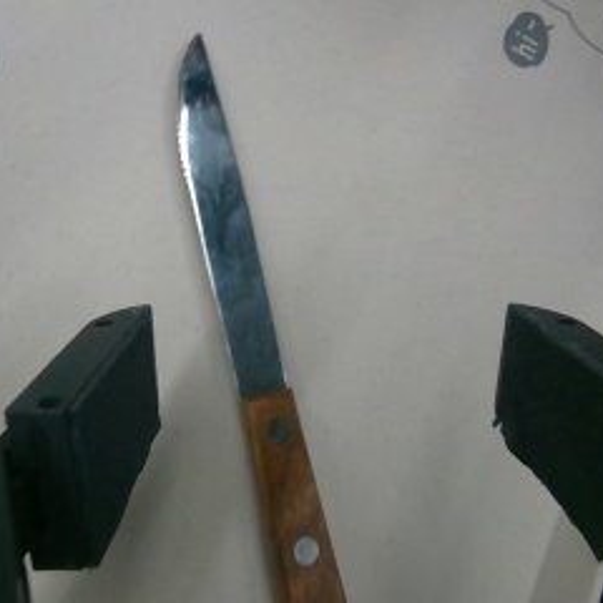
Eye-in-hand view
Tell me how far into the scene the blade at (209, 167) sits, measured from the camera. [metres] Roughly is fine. ~0.16 m
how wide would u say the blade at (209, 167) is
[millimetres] ~15 mm
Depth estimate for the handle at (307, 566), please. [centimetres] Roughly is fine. ~13 cm
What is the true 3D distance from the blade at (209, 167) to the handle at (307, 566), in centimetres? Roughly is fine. ~11 cm
